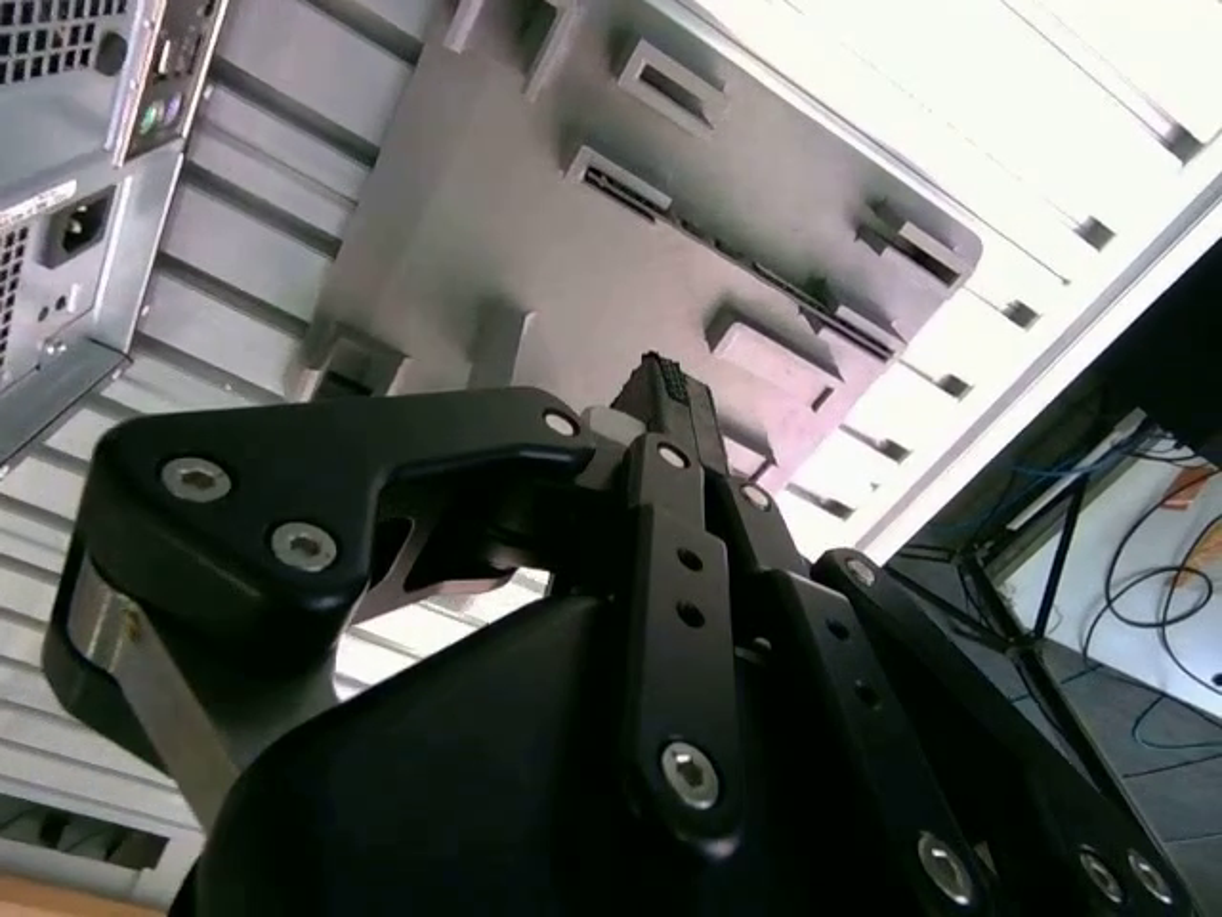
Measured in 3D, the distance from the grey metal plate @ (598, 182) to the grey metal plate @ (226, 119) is 0.138 metres.
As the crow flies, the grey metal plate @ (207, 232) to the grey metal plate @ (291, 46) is 0.079 metres.
